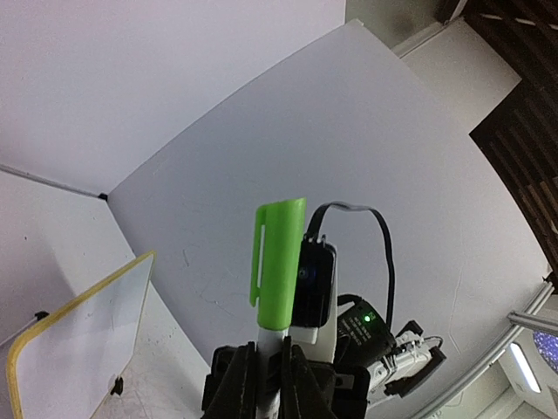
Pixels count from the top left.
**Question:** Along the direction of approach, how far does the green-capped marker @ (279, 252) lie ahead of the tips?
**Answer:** Roughly 0.9 cm.

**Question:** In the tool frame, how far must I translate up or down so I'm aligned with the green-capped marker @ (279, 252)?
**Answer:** Up: 3.7 cm.

